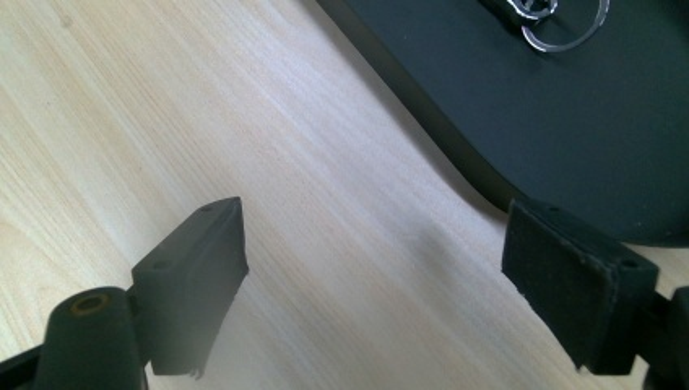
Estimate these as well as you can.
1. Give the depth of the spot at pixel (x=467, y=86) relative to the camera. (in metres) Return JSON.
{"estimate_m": 0.154}
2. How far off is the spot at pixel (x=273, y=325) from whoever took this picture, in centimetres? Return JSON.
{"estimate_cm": 14.6}
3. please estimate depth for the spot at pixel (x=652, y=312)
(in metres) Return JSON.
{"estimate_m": 0.062}
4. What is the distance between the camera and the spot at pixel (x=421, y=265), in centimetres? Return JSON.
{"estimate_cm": 14.6}
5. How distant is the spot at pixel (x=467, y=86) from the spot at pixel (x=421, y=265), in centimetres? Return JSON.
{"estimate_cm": 8.0}
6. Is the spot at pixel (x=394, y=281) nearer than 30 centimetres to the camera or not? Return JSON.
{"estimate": true}
